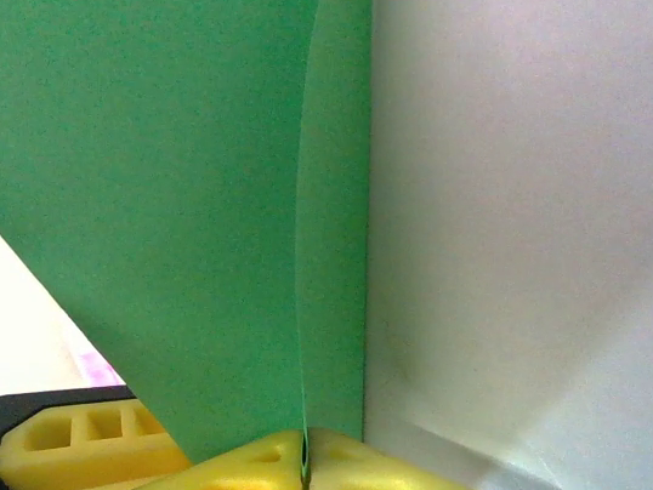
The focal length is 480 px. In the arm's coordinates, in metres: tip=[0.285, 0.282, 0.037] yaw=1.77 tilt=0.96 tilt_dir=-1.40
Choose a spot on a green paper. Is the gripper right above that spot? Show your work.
Green paper: pixel (162, 148)
Where the gripper would land: (399, 404)
Error right in the image ≈ -0.029 m
Error up in the image ≈ 0.056 m
Image right, in the arm's axes = (cos(yaw), sin(yaw)) = (cos(1.77), sin(1.77)) = (-0.198, 0.980)
Image up, in the arm's axes = (-sin(yaw), cos(yaw)) = (-0.980, -0.198)
Move = error right * image right + error up * image up = -0.029 * (-0.198, 0.980) + 0.056 * (-0.980, -0.198) = (-0.049, -0.040) m
New position = tip + move = (0.285, 0.282) + (-0.049, -0.040) = (0.236, 0.242) m
Distance to move = sqrt((-0.049)^2 + (-0.040)^2) = 0.063 m
Lined up (within 0.02 m)? 0.063 >= 0.02, so no
